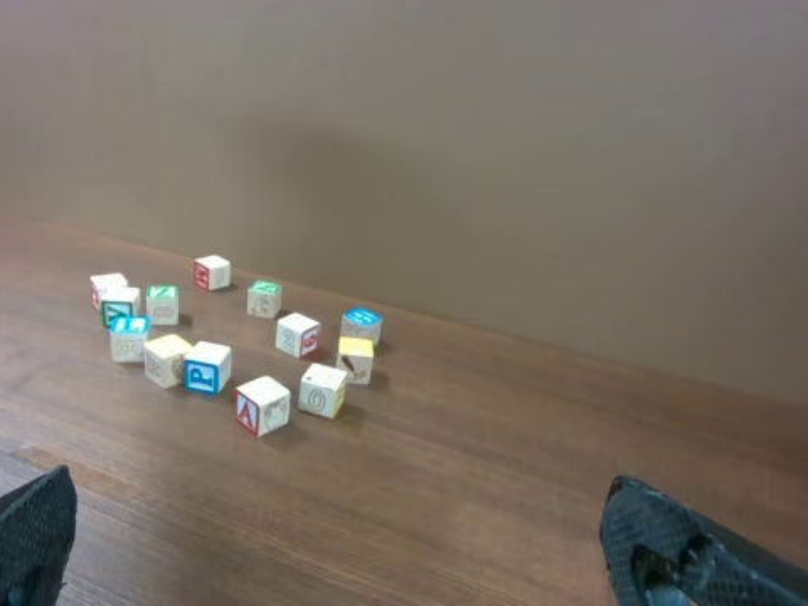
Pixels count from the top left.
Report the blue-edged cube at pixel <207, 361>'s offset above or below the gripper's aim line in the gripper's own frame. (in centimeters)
15.2 cm down
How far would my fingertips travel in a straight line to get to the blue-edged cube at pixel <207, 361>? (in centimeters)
about 35.6 cm
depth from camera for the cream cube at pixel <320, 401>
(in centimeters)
about 42.8 cm
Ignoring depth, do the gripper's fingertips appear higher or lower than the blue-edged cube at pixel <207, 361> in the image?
lower
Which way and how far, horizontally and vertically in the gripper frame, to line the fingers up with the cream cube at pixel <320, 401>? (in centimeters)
1.7 cm left, then 17.8 cm down
